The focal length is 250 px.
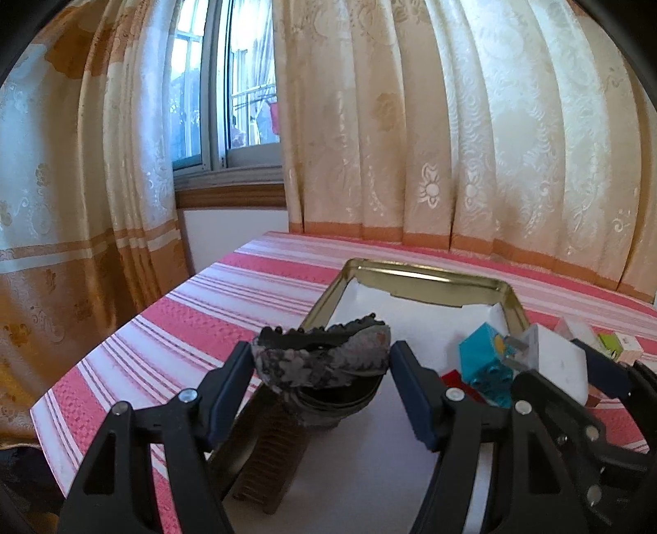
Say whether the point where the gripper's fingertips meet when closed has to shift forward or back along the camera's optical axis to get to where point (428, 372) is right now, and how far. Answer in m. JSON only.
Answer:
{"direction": "back", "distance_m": 0.042}

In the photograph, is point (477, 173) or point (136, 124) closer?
point (477, 173)

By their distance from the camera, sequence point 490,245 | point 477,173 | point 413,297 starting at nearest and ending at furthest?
point 413,297, point 477,173, point 490,245

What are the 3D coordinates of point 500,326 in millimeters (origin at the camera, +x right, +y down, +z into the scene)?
(193, 49, 219)

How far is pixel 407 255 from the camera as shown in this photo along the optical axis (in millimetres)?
431

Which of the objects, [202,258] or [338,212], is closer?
[338,212]

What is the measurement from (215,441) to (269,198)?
1.938 ft

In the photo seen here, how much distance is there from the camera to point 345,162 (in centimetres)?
42.5

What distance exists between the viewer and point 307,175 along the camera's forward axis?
0.473 m

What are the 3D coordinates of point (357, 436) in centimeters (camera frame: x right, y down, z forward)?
(2.5, 10.6, 14.7)

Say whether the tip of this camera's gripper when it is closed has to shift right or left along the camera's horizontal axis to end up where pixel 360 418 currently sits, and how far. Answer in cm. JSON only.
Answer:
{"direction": "right", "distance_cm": 2.8}

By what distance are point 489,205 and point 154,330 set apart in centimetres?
55.3

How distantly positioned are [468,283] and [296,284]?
22.3 cm

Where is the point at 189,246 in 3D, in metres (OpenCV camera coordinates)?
(-0.454, -0.120, 0.774)

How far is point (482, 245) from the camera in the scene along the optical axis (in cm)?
40.5

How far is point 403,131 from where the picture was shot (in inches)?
14.56

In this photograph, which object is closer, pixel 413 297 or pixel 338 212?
pixel 413 297

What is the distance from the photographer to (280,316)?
281 millimetres

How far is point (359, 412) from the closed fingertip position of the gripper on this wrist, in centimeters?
7.6

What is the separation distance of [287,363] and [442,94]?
17.96 inches

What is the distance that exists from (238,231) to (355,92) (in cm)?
47.6

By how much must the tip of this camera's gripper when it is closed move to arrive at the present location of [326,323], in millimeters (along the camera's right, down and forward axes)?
(5, 7, 113)

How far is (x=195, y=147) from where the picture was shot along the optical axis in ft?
2.179

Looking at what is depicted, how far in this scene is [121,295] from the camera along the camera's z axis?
0.755m

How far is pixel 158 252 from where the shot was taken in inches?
25.24

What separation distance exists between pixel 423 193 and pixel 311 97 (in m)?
0.276

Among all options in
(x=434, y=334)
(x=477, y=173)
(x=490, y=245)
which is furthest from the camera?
(x=490, y=245)
